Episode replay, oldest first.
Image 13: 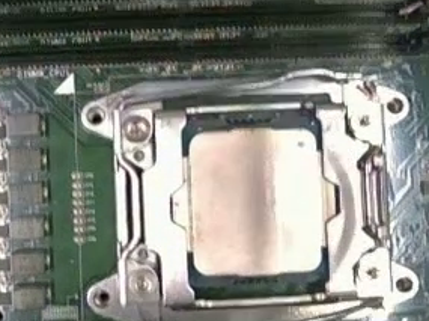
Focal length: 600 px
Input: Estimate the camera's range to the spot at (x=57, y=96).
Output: 0.183 metres
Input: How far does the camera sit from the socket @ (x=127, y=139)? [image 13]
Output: 0.181 metres
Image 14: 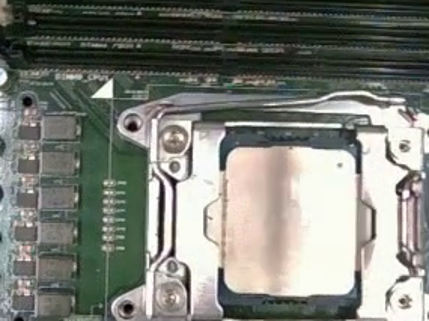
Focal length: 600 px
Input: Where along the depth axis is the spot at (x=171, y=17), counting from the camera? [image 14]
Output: 0.184 metres
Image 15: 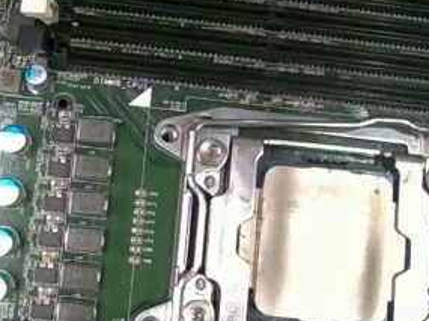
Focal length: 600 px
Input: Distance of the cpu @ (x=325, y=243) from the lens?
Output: 0.176 metres
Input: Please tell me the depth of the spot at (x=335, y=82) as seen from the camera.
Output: 0.189 metres
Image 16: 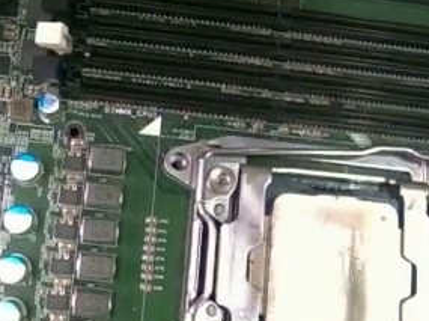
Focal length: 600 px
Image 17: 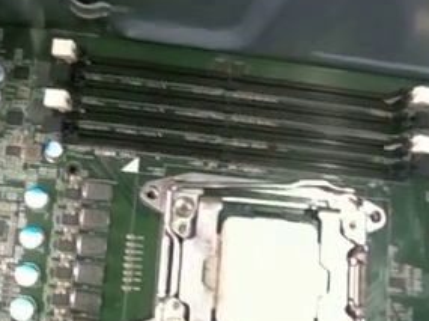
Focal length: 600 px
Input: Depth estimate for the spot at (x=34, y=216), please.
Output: 0.229 metres
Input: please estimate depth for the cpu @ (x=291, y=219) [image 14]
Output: 0.180 metres
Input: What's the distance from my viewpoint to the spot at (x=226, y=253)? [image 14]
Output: 0.177 metres
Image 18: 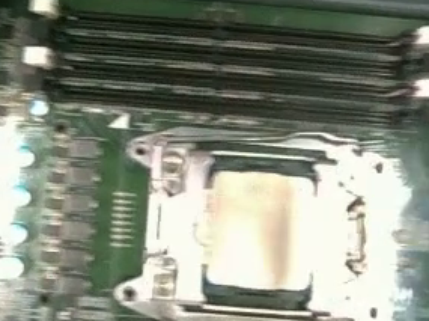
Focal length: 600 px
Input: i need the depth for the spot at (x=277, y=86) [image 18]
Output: 0.243 metres
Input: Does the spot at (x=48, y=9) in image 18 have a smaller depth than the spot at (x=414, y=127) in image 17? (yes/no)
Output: yes
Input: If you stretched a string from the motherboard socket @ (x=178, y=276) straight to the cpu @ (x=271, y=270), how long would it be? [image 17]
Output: 0.037 metres
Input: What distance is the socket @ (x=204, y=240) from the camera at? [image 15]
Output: 0.173 metres
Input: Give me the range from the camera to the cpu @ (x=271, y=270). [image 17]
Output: 0.238 metres
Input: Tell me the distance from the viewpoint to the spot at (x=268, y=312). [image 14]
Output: 0.183 metres
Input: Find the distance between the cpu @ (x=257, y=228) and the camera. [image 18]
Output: 0.230 metres
